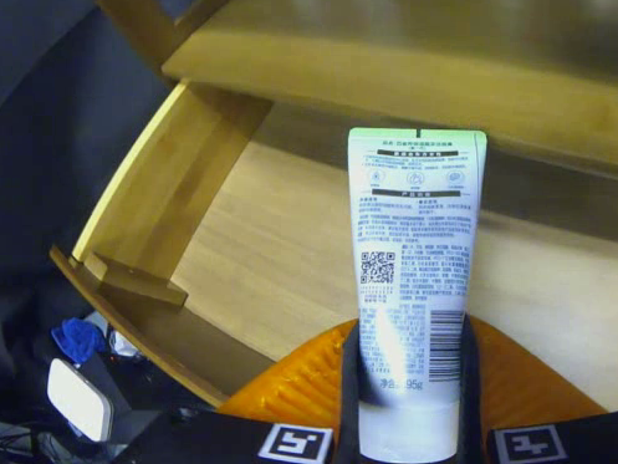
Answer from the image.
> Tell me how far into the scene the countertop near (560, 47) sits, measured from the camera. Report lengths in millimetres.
The camera is 164 millimetres from the countertop near (560, 47).
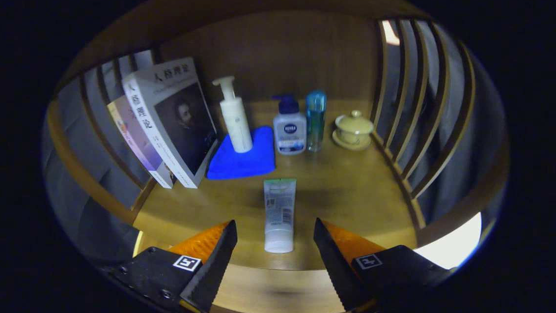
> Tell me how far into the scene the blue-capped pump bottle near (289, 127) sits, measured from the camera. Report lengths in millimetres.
The camera is 283 millimetres from the blue-capped pump bottle near (289, 127).
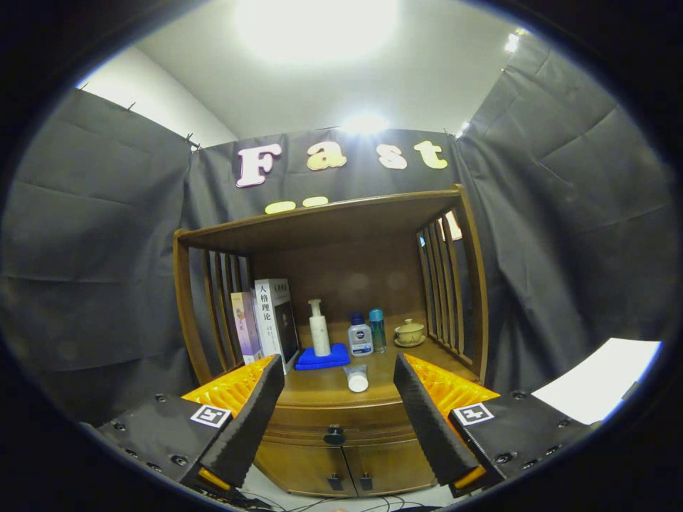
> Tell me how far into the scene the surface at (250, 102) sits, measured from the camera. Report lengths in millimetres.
The camera is 1890 millimetres from the surface at (250, 102).
